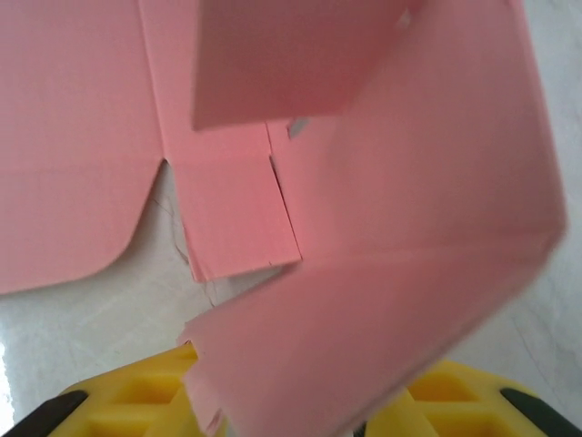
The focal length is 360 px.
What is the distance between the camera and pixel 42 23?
0.131 meters

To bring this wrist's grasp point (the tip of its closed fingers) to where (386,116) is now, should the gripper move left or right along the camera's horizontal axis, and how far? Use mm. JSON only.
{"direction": "right", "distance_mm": 18}

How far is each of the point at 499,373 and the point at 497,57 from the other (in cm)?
14.0

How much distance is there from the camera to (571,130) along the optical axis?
0.174 metres

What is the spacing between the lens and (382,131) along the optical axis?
73mm

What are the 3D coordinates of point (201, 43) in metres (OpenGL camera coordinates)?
(-0.014, 0.029, -0.058)

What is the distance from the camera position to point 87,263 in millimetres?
120

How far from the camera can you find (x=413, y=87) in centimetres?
6.3

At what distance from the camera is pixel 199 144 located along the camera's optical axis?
0.436 ft

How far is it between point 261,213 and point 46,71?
0.093 meters

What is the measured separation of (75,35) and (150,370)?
12.8 cm

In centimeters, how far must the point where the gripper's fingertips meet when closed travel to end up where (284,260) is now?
3.9

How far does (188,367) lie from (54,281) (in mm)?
73

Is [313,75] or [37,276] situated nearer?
[313,75]

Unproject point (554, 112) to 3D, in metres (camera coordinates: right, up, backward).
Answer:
(0.131, 0.053, -0.173)

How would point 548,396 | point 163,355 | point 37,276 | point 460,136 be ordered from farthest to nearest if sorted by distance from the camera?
point 548,396 > point 37,276 > point 163,355 > point 460,136

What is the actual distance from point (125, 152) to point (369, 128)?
0.303ft

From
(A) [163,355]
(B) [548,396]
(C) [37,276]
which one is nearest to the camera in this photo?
(A) [163,355]

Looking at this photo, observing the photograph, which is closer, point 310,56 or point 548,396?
point 310,56

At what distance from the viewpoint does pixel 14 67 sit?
0.126 meters

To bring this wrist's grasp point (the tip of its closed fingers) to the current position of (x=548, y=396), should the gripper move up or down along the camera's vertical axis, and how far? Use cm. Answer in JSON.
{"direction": "down", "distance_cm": 3.8}

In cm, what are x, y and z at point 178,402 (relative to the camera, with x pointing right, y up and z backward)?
(-1.8, -3.1, -6.0)

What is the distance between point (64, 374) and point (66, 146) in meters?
0.077

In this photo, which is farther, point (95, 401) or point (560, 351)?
point (560, 351)

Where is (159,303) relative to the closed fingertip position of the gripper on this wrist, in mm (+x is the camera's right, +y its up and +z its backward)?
(-45, 6, -30)

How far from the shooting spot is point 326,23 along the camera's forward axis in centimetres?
5.9

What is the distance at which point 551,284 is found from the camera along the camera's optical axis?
0.156 m
